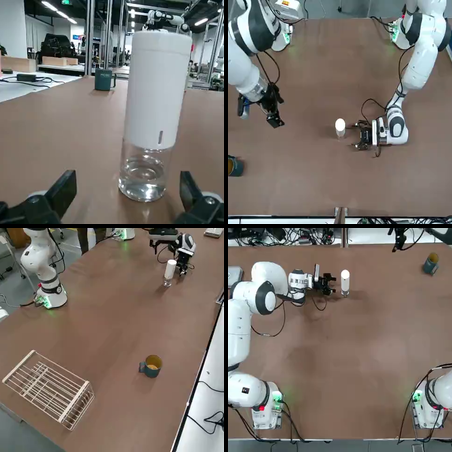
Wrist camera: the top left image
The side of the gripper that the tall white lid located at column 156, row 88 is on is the right.
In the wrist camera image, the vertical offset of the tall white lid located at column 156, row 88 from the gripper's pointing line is 7 cm up.
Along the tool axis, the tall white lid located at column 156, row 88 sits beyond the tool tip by 3 cm.
